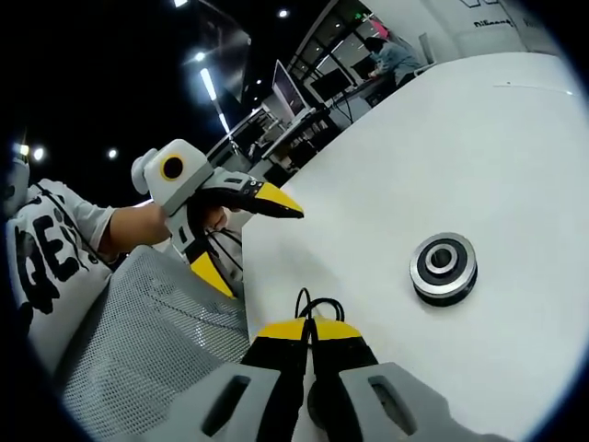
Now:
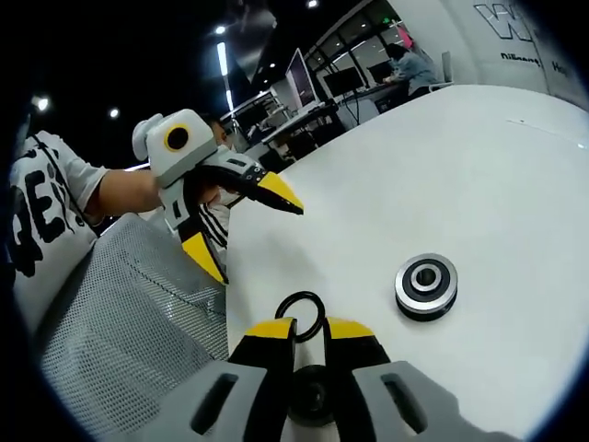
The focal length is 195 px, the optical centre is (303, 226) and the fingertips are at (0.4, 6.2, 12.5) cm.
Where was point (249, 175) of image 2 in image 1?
[246, 189]
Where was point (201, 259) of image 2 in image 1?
[209, 277]
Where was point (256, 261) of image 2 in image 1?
[269, 273]
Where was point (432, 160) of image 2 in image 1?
[428, 141]
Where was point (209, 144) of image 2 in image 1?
[204, 168]
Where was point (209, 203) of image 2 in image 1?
[216, 224]
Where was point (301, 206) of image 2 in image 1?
[301, 210]
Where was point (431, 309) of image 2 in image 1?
[451, 291]
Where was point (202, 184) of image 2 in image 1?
[206, 207]
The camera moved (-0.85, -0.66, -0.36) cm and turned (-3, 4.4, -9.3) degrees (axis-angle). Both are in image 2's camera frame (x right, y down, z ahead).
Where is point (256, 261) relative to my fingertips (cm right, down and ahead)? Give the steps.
Same point in image 1: (269, 273)
Lens distortion: small
With the camera's turn undone = (269, 273) rotated by (3, -4.4, 9.3) degrees = (247, 256)
Shift in x = 247 - 256 = -9 px, too small to triangulate
Estimated depth ~ 24.7 cm
Right of the camera ~ -6.2 cm
Down from the camera ~ 4.7 cm
Offset = (right, down, depth) - fingertips = (-6.2, 4.7, 24.7) - (0.4, 6.2, 12.5) = (-6.6, -1.5, 12.2) cm
Between the fingers? no
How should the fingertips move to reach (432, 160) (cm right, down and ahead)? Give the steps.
Same point in image 1: (428, 141)
Lens distortion: too large to triangulate
Estimated depth ~ 21.6 cm
Right of the camera ~ 17.8 cm
Down from the camera ~ -9.1 cm
Offset = (right, down, depth) - fingertips = (17.8, -9.1, 21.6) - (0.4, 6.2, 12.5) = (17.4, -15.3, 9.1) cm
Between the fingers? no
